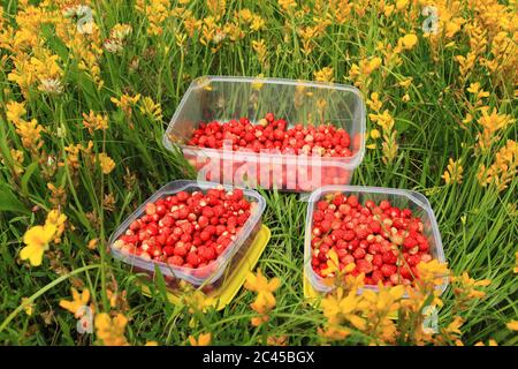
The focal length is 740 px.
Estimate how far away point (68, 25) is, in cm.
77.0
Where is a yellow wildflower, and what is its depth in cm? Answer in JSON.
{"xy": [492, 125], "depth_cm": 67.5}
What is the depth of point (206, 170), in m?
0.802
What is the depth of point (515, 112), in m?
0.788
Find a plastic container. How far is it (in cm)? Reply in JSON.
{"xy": [256, 108], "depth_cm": 92.3}
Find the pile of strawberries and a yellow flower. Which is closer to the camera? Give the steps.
Pile of strawberries: at (274, 137), depth ≈ 87.3 cm
Yellow flower: at (37, 242), depth ≈ 54.8 cm
Comparison: 54.8 < 87.3
Closer to the camera: yellow flower
